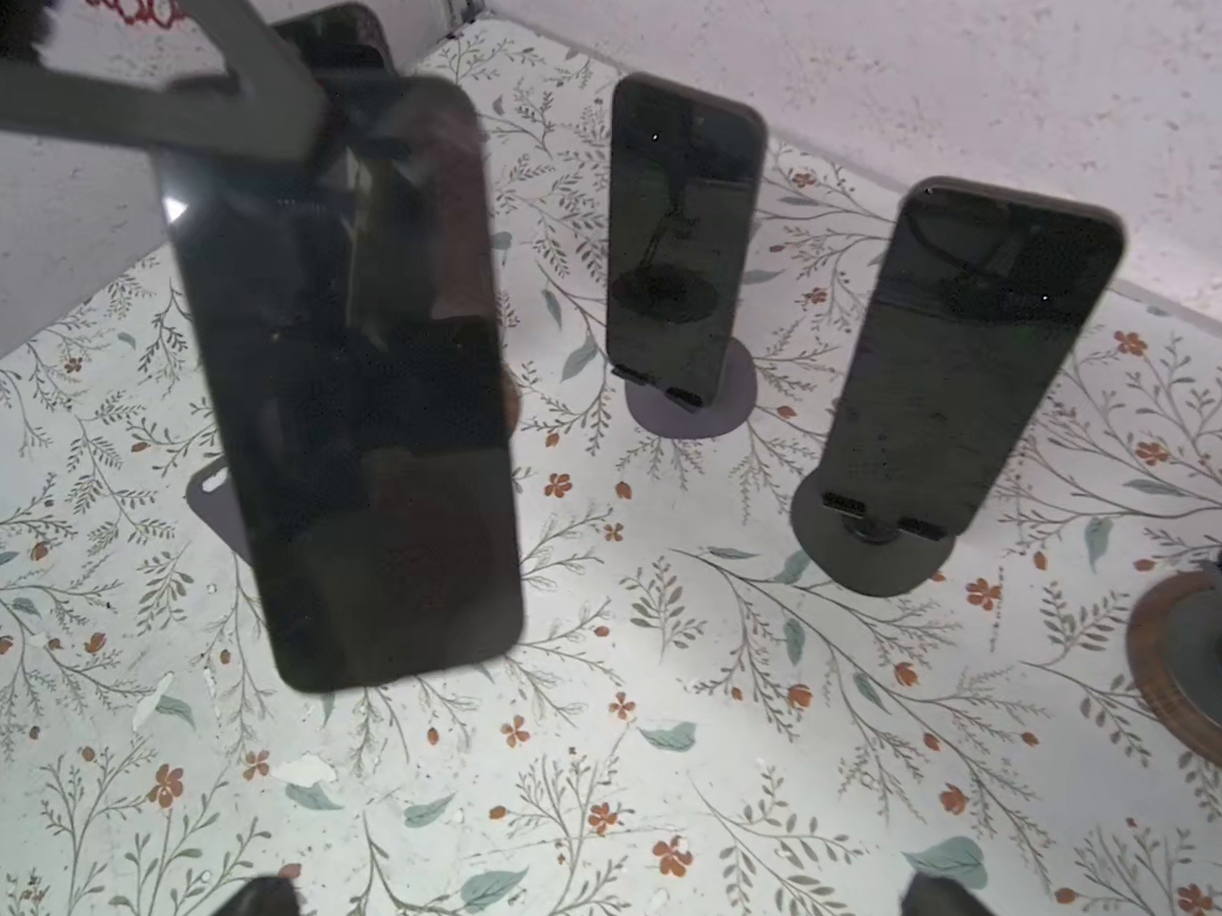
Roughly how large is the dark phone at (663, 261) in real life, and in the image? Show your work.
Physical size ~ 14.4 cm
Edge pixels: (642, 383), (695, 91)
Size in pixels = sqrt((695 - 642)**2 + (383 - 91)**2) = 297 px
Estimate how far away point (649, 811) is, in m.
0.33
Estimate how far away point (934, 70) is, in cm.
47.6
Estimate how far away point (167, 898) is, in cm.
33.0
